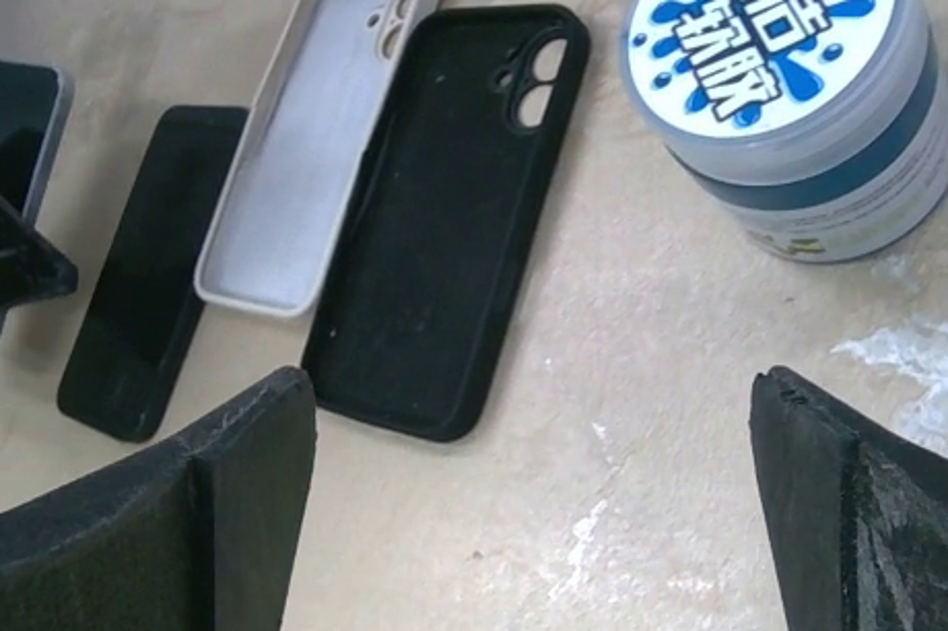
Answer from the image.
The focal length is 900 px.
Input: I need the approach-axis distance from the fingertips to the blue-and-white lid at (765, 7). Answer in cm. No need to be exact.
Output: About 8 centimeters
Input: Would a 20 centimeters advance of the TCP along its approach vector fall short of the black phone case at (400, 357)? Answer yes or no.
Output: No
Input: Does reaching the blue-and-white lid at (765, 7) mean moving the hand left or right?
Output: Right
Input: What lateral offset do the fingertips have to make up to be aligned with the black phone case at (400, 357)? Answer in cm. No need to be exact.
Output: Left by 5 centimeters
